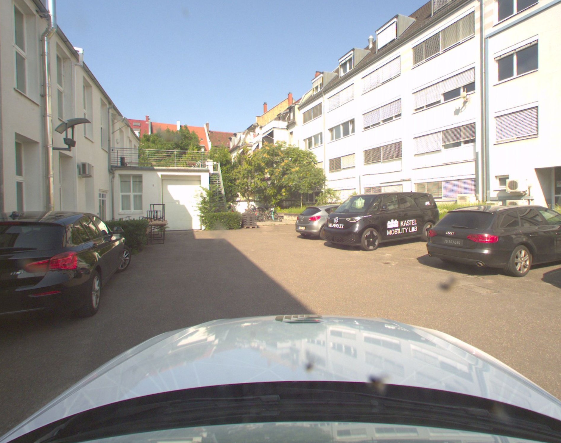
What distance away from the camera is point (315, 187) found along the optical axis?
102 ft

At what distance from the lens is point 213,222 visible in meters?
17.8

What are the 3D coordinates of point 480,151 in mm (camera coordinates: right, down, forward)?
(10899, -3739, 14990)

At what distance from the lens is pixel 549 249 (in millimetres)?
5916

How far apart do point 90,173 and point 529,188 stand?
2018 centimetres

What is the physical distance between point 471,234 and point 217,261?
6.01 m

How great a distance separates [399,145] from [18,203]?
2424 centimetres

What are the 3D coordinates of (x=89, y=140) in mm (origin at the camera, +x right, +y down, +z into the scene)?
(-9059, -3847, 14084)

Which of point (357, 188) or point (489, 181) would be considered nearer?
point (489, 181)

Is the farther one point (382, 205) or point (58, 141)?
point (58, 141)

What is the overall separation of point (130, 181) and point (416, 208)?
16739 millimetres

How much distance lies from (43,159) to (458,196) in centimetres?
1886

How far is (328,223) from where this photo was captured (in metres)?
10.0

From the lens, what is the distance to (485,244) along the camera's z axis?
18.0 feet

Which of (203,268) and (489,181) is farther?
(489,181)

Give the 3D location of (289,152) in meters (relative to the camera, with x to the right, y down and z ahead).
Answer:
(0.94, -6.88, 28.66)

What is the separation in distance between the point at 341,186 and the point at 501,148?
13.9m

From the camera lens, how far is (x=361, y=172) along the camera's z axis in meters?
24.1

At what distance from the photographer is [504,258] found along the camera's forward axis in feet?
18.1

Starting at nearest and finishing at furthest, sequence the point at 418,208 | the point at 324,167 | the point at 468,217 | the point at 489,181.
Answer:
the point at 468,217 < the point at 418,208 < the point at 489,181 < the point at 324,167

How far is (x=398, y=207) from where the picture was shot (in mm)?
9856

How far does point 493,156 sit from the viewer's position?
14445mm

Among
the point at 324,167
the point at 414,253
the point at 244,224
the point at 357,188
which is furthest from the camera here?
the point at 324,167
